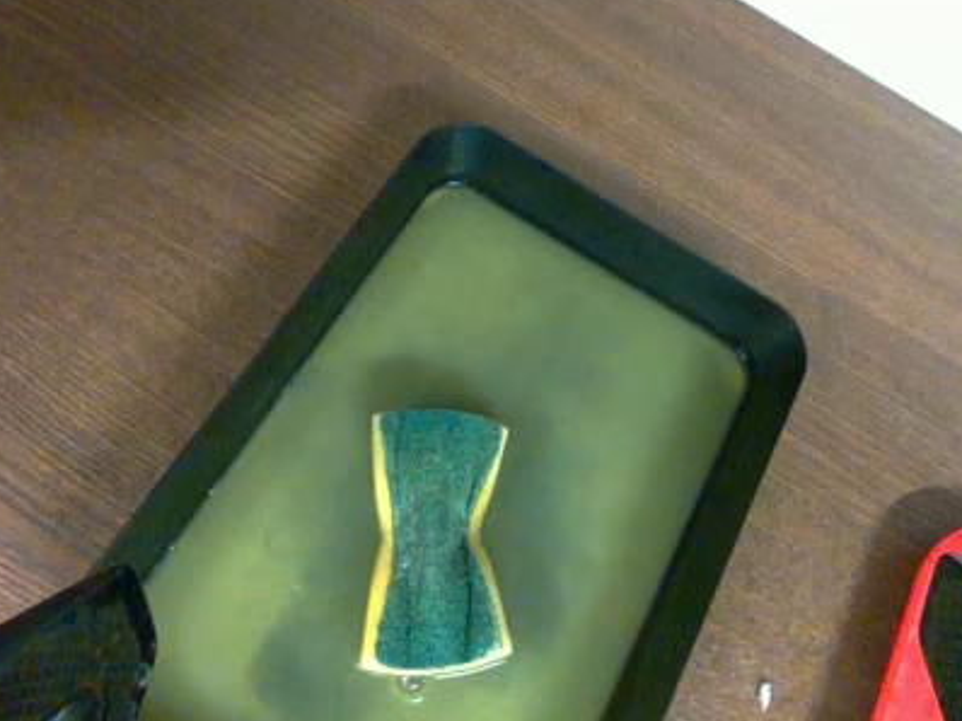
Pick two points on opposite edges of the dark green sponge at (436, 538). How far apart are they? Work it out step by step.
Physical size ≈ 9.4 cm
Endpoints: (436, 410), (436, 676)
Size in pixels = 676 - 410 = 266 px
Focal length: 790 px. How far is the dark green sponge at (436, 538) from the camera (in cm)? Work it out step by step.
Distance from the camera = focal length * physical size / size in pixels = 790 * 9.4 / 266 = 27.9 cm
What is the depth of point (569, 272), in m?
0.37
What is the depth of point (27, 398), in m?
0.30
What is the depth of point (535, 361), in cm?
34.8
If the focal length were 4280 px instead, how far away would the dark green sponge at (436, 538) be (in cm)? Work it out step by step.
Distance from the camera = focal length * physical size / size in pixels = 4280 * 9.4 / 266 = 151.2 cm
